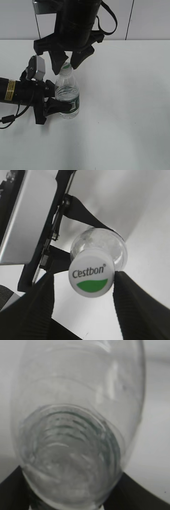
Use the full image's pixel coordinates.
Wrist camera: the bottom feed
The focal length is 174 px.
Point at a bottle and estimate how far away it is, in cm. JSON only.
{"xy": [73, 428], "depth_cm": 20.3}
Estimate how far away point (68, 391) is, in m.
0.271
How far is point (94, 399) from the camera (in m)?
0.267
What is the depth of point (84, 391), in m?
0.278
